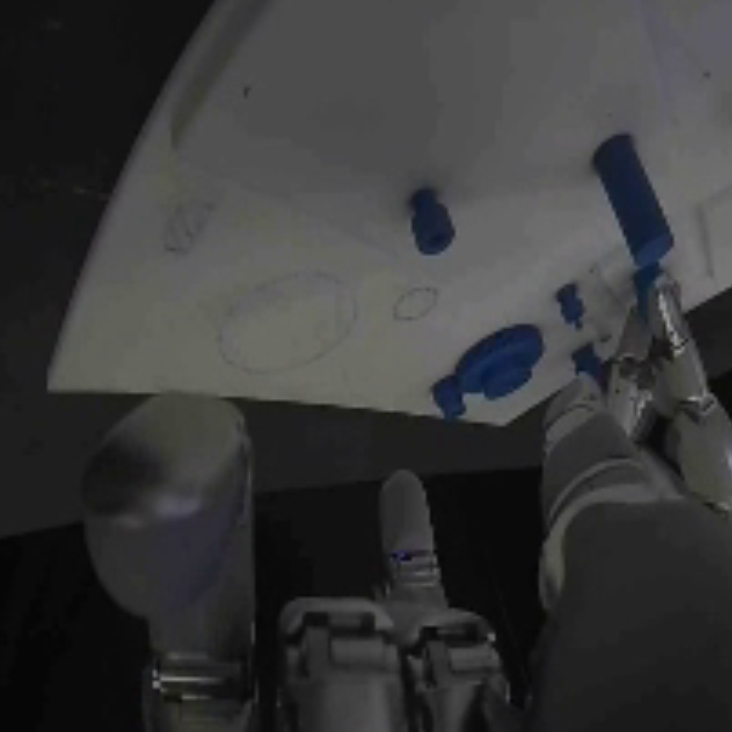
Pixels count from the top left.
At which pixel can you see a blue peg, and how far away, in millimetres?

628,194, 156 mm

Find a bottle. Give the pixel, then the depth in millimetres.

I can't tell, because I don't see any bottle.

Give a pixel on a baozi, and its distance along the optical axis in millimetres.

I don't see a baozi.

